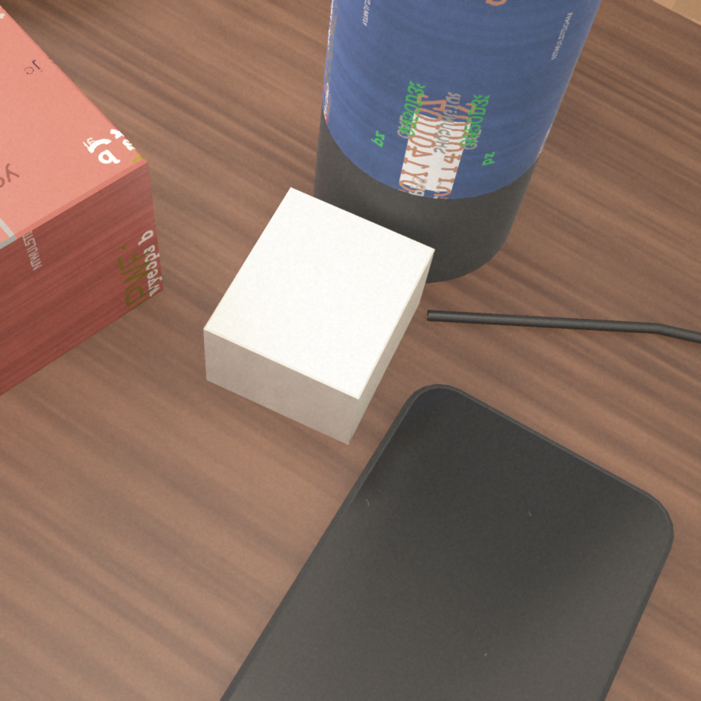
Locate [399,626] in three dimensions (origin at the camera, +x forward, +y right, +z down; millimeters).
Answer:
(244, 11, 64)

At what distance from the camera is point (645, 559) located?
0.258 meters

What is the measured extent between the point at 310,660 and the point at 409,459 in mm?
55

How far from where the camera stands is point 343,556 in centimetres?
25.1

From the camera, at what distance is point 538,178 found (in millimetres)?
321

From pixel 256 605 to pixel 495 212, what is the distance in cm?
11.7

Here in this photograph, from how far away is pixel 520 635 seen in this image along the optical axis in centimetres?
24.6

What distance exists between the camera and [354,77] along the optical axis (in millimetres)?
244

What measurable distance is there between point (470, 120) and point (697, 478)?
0.114 metres

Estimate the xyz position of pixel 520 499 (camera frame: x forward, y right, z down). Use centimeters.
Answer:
(26.2, 4.2, 3.7)

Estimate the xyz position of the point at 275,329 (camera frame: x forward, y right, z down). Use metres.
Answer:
(0.255, -0.018, -0.005)

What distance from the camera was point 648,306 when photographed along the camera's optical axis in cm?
30.3

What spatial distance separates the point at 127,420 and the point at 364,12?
11.7 centimetres

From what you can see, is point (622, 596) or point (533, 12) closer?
point (533, 12)

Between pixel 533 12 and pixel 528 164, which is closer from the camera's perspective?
pixel 533 12

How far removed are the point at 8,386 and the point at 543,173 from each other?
0.549 feet

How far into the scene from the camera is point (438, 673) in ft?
0.788

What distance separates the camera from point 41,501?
25.9 centimetres

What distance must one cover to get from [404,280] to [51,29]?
15.1 centimetres

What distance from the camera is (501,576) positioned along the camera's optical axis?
0.827 ft
